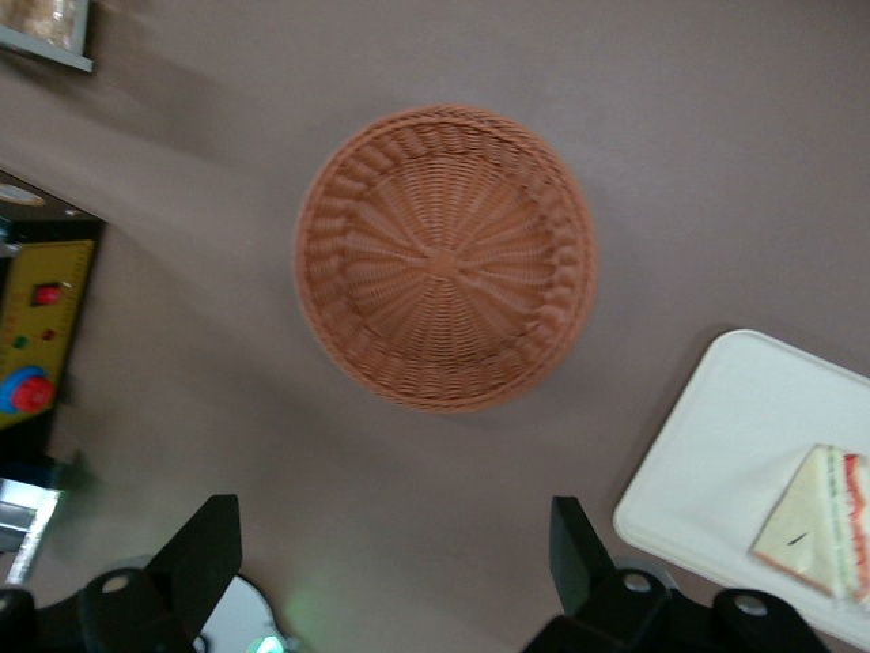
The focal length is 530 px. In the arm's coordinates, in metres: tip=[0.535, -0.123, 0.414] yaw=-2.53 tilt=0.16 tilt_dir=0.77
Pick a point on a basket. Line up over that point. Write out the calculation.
Basket: at (445, 238)
Going straight down, the gripper lands at: (485, 311)
Error right in the image ≈ -0.041 m
Error up in the image ≈ 0.075 m
Image right, in the arm's axes = (cos(yaw), sin(yaw)) = (cos(-2.53), sin(-2.53)) = (-0.819, -0.574)
Image up, in the arm's axes = (-sin(yaw), cos(yaw)) = (0.574, -0.819)
Move = error right * image right + error up * image up = -0.041 * (-0.819, -0.574) + 0.075 * (0.574, -0.819) = (0.077, -0.038) m
New position = tip + move = (0.535, -0.123) + (0.077, -0.038) = (0.612, -0.161) m
Distance to move = sqrt(0.077^2 + (-0.038)^2) = 0.086 m
Lined up before the move (within 0.02 m)? 0.086 >= 0.02, so no
